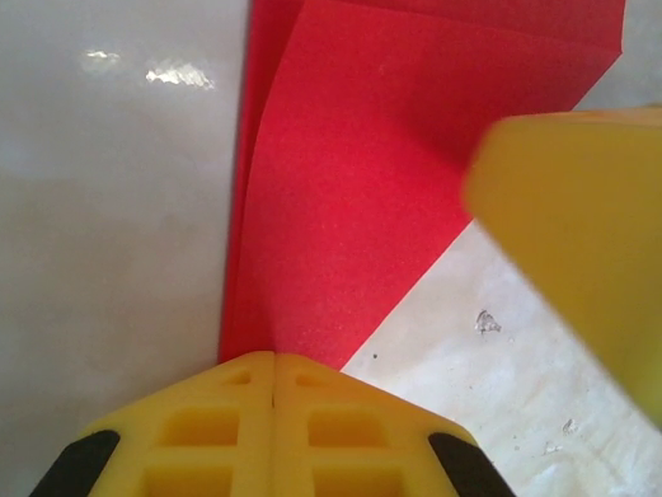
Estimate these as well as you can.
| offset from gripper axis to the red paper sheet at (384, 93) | right 2.0 centimetres / up 4.9 centimetres |
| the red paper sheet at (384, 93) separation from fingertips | 5.6 centimetres |
